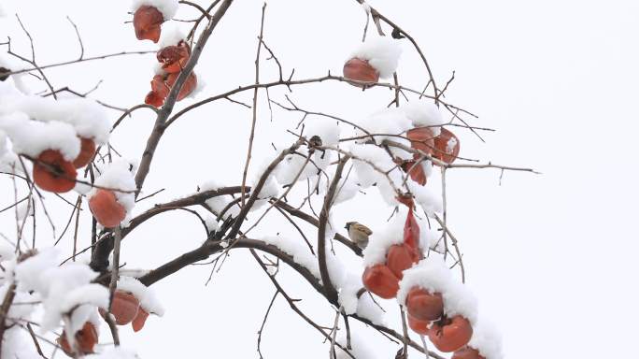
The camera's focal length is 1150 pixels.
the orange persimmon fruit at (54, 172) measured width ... 0.07 metres
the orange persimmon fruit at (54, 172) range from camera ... 1.62 metres
